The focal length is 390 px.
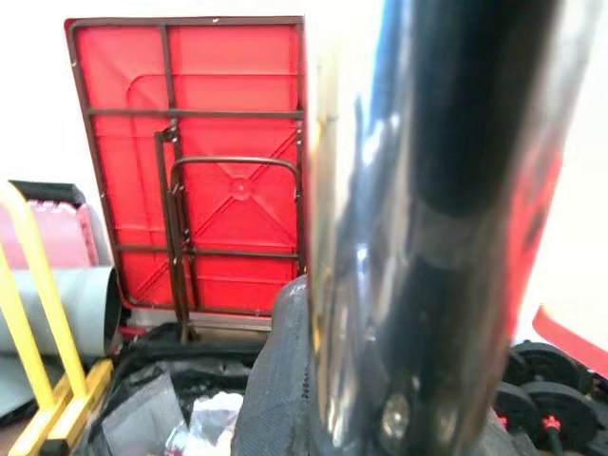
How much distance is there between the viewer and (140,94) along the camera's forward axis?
3.275 feet

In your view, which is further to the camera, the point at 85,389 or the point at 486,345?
the point at 85,389

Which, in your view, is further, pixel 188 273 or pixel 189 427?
pixel 188 273

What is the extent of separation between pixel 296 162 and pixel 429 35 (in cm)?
96.3

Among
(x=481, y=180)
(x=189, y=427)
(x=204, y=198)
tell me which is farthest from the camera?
(x=204, y=198)

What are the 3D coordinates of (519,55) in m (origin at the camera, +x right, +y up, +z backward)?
(0.037, 0.029, -0.066)

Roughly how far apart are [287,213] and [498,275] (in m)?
1.001

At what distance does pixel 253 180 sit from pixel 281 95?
236 mm

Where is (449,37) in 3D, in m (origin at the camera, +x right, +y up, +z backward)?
(0.025, 0.031, -0.066)

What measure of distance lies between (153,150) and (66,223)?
1.228 ft

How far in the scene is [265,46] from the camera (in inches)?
36.58

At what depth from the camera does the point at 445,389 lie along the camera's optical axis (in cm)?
8.0

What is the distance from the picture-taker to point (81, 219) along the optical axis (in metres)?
1.160

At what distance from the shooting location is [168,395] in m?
0.862

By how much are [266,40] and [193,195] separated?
1.476ft

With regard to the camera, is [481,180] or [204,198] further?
[204,198]

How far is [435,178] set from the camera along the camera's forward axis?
0.074m

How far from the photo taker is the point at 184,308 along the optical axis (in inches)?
45.91

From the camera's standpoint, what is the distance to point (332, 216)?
8.5 cm

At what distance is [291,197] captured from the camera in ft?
3.466

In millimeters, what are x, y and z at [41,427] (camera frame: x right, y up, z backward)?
(-693, -541, -1015)

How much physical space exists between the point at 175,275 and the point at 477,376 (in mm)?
1120

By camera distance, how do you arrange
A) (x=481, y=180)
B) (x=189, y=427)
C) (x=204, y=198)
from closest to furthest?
(x=481, y=180) < (x=189, y=427) < (x=204, y=198)
